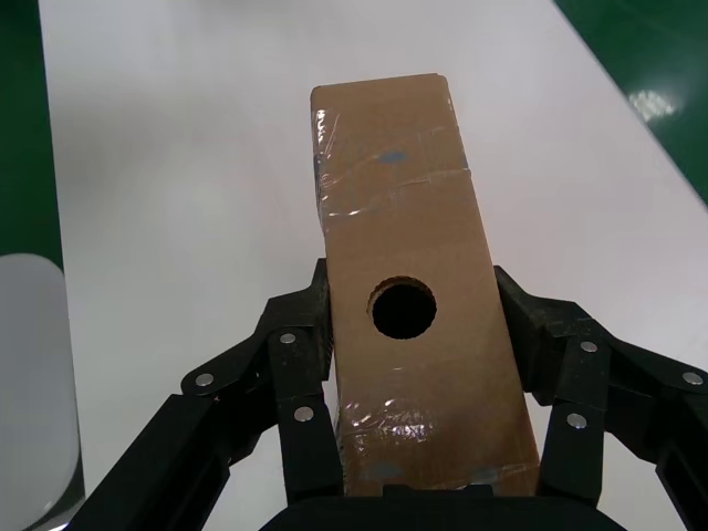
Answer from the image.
sensor-to-spot at pixel (122, 246) distance: 0.445 m
camera-to-spot at pixel (83, 136) distance: 0.497 m
closest between the spot at pixel (518, 95) and the spot at pixel (591, 251): The spot at pixel (591, 251)
the spot at pixel (246, 174) depth (from camera): 0.470 m
farther from viewpoint the spot at pixel (417, 246) vs the spot at pixel (86, 248): The spot at pixel (86, 248)
point-to-point distance the spot at pixel (122, 246)–the spot at pixel (591, 251): 0.422 m
